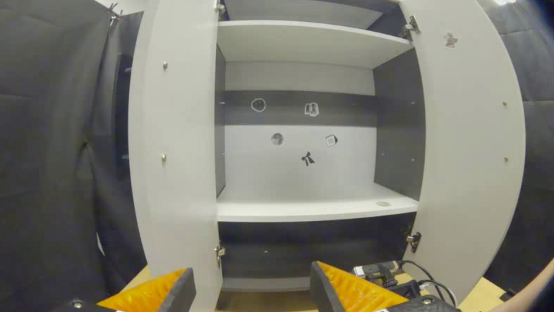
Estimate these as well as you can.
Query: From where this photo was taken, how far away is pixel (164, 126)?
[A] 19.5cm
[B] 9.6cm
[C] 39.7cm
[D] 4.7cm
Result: A
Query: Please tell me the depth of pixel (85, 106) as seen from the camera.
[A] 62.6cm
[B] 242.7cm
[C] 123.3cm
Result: A
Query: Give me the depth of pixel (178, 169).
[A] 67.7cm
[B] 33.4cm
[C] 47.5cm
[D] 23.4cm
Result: D
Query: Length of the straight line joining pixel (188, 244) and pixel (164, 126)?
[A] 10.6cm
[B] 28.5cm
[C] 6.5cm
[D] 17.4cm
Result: D
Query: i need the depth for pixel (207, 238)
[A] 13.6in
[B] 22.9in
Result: A
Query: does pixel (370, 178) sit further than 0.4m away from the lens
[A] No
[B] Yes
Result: B
